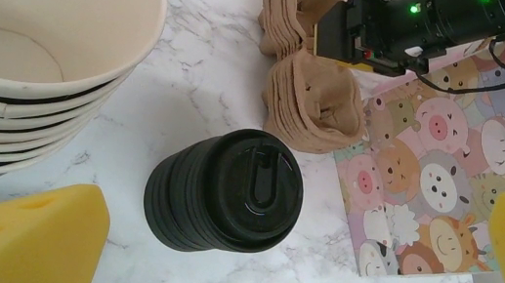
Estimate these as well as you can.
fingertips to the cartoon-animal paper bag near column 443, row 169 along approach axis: 9.2 inches
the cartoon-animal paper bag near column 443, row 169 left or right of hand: Right
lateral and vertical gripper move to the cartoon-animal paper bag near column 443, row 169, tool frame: Right: 5.8 inches and down: 7.5 inches
